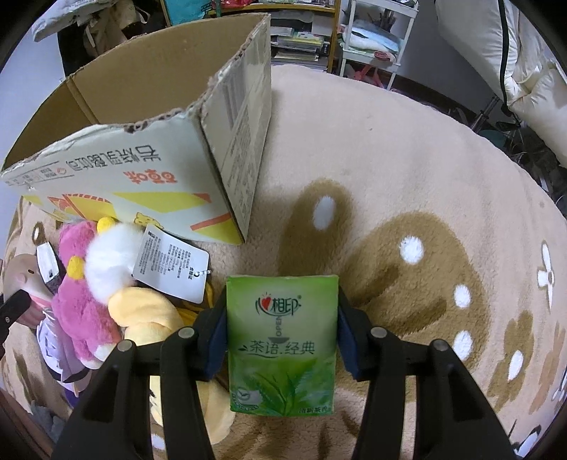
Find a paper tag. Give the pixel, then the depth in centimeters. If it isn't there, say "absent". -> 170,265, 12.5 cm
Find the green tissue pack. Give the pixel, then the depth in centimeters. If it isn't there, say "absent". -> 281,339, 8.8 cm
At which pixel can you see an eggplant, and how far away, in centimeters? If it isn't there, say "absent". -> absent
